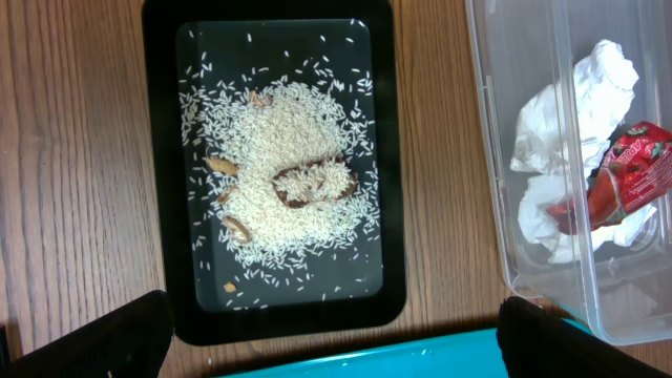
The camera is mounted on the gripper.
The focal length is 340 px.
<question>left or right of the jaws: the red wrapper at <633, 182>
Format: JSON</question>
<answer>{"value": "right"}</answer>
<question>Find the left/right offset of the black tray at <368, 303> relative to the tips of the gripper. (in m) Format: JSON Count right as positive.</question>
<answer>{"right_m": 0.028}</answer>
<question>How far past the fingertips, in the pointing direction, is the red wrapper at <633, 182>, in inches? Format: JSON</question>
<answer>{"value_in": 8.0}</answer>
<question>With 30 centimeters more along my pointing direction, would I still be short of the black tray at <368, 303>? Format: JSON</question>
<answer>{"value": false}</answer>
